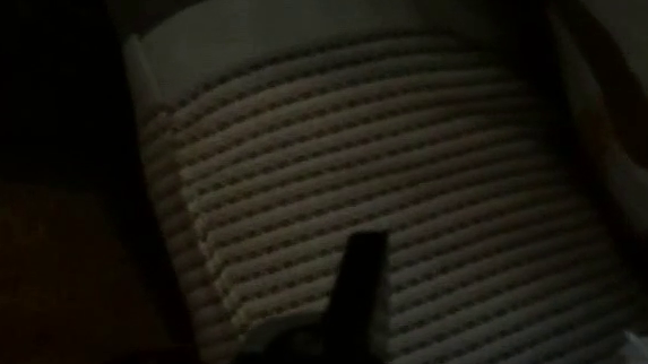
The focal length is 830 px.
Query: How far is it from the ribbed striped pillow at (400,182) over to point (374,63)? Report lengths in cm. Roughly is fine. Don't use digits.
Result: five centimetres
